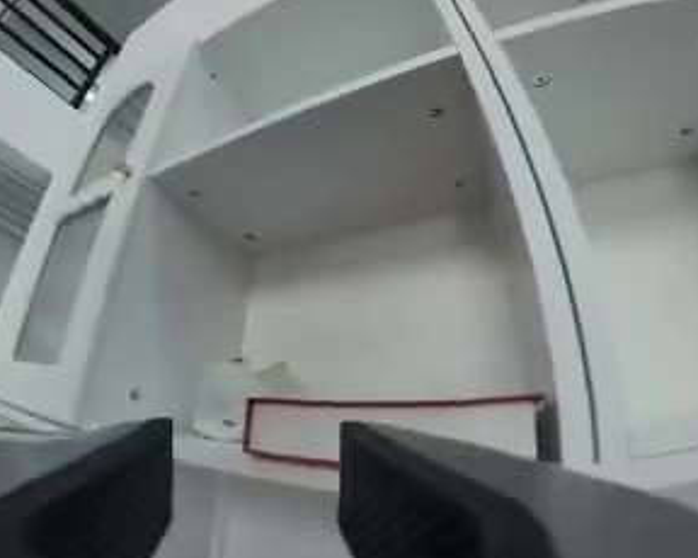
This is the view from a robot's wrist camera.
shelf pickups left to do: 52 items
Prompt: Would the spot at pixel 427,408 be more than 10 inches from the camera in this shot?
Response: No

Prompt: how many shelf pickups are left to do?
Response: there are 52 items left to pick up.

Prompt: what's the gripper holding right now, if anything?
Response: nothing

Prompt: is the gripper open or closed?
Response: the gripper is open.

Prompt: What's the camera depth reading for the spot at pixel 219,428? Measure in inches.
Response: 13

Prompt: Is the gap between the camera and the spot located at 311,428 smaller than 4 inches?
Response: No

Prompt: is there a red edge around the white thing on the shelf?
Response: yes, the white thing has a red edge.

